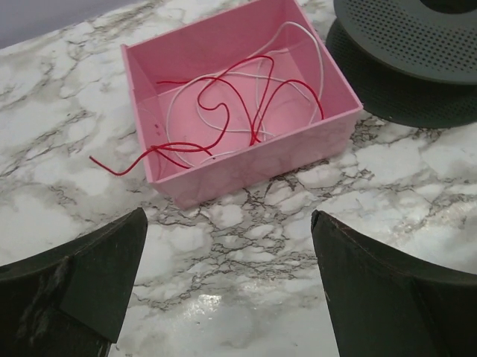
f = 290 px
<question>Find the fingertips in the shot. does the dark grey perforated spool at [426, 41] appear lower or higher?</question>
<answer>higher</answer>
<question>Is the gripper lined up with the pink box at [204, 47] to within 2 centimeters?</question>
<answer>no</answer>
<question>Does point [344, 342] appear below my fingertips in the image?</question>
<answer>yes</answer>
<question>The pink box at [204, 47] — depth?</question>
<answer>30.0 centimeters</answer>
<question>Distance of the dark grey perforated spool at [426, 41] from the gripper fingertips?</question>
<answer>22.4 centimeters</answer>
